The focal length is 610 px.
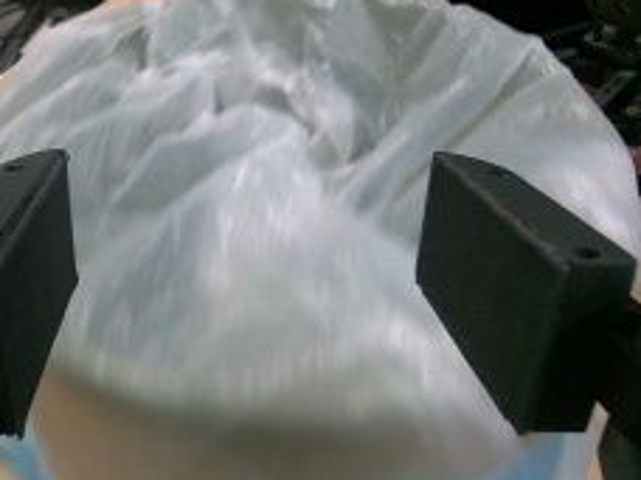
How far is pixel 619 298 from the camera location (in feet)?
0.271

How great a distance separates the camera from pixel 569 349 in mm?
85

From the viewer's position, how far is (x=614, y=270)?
0.266 ft

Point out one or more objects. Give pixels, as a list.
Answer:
- bag (279, 158)

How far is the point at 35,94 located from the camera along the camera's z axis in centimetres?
21.6

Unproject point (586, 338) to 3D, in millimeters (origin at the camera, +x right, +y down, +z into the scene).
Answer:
(33, 12, 84)

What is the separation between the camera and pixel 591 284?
0.266ft

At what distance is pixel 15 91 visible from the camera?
0.215 m

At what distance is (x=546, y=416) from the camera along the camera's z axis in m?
0.088

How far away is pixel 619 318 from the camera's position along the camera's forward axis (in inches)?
3.30
